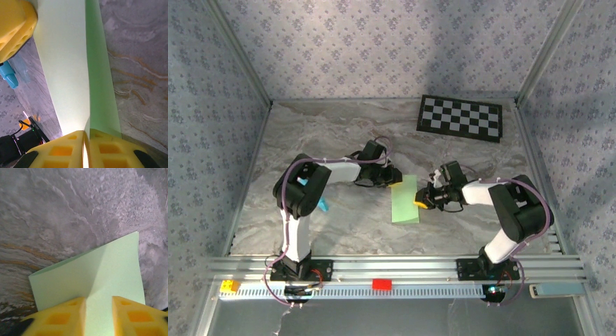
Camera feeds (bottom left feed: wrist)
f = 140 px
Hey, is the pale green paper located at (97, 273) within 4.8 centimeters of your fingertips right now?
Yes

